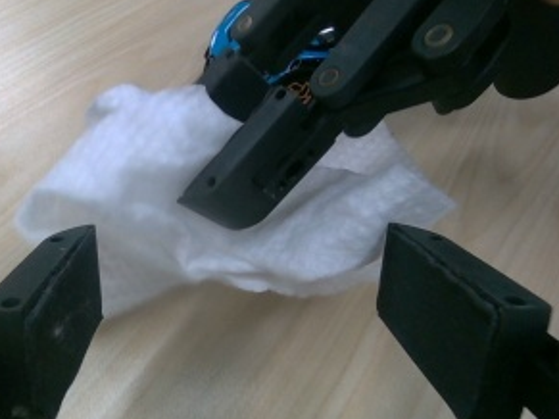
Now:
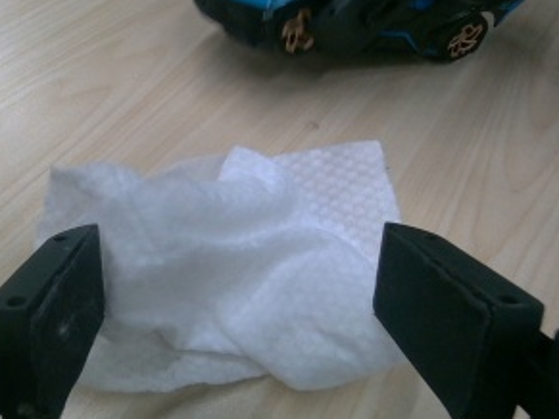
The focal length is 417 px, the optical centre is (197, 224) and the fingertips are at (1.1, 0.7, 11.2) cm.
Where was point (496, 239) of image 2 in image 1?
[480, 226]
